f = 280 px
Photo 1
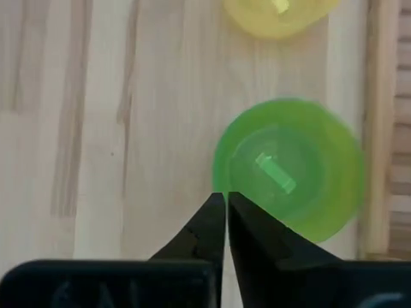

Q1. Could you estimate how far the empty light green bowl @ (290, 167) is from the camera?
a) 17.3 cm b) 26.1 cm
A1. b

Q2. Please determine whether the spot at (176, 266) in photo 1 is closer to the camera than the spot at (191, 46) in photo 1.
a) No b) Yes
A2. b

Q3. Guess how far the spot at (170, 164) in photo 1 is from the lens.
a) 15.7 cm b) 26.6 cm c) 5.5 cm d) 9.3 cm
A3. b

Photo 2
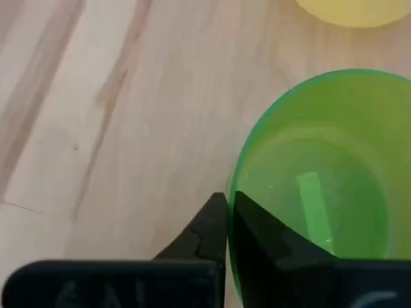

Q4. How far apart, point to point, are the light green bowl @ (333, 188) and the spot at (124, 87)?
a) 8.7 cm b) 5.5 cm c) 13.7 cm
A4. c

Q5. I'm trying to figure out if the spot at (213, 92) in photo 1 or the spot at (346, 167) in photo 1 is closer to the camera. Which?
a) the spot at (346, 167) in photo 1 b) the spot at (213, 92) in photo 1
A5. a

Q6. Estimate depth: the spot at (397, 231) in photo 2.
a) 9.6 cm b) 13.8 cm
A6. b

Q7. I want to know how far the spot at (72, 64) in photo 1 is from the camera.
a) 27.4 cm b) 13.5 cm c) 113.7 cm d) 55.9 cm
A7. a

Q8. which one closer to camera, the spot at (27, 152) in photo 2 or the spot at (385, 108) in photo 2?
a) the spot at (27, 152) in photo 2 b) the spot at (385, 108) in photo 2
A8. b

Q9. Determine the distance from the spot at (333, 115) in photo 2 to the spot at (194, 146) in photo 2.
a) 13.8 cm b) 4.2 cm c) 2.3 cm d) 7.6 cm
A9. d

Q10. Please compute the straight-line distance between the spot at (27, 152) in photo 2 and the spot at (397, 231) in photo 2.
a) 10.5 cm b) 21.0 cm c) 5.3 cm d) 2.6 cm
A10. b

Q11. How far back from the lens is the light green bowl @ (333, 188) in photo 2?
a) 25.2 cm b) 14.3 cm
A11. b

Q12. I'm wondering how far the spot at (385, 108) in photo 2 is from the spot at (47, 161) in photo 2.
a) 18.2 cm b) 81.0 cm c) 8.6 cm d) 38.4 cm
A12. a

